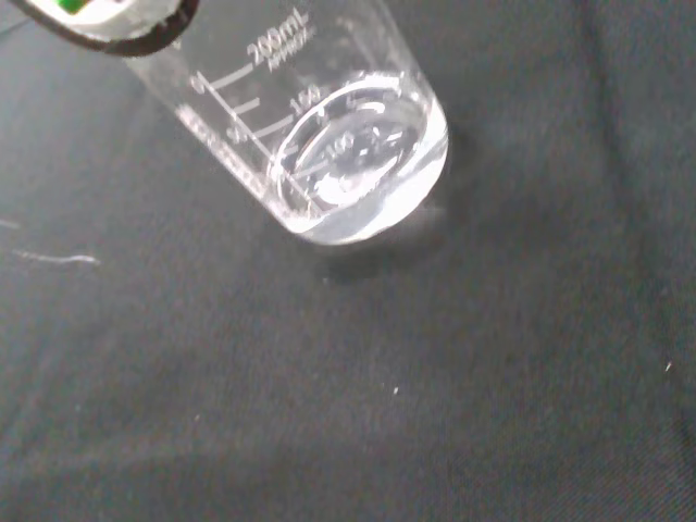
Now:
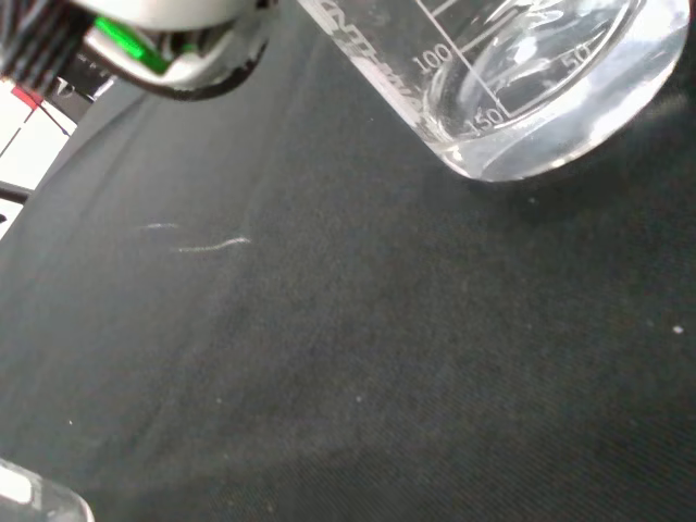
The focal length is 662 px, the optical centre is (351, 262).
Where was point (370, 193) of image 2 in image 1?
[207, 241]
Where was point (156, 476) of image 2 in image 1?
[24, 468]
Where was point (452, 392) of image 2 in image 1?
[264, 418]
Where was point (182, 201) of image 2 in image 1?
[21, 200]
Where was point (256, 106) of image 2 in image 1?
[95, 113]
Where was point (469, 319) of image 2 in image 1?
[278, 365]
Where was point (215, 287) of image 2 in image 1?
[66, 301]
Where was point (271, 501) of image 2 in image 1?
[129, 492]
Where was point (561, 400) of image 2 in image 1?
[329, 430]
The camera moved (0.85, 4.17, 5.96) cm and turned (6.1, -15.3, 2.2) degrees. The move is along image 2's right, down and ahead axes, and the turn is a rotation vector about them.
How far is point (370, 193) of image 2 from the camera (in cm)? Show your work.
Same point in image 1: (207, 241)
Lens distortion: small
With the camera's turn undone = (207, 241) rotated by (-6.1, 15.3, -2.2) degrees = (387, 314)
Disparity in y = 314 - 193 = 121 px
Pixels from centre = 314 - 262 = 52 px
Depth = (focal length * move down - pixels from centre * move ahead) / disparity = (662 * 4.17 - 52 * 5.96) / 121 = (2760.54 - 309.92) / 121 = 2450.62 / 121 = 20.3 cm
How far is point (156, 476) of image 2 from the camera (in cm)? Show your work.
Same point in image 1: (24, 468)
Lens distortion: small
With the camera's turn undone = (24, 468) rotated by (-6.1, 15.3, -2.2) degrees = (223, 535)
Disparity in x = 223 - 156 = 67 px
Pixels from centre = 223 - 351 = -128 px
Depth = (focal length * move right - pixels from centre * move ahead) / disparity = (662 * 0.85 - (-128) * 5.96) / 67 = (562.7 - (-762.88)) / 67 = 1325.58 / 67 = 19.8 cm
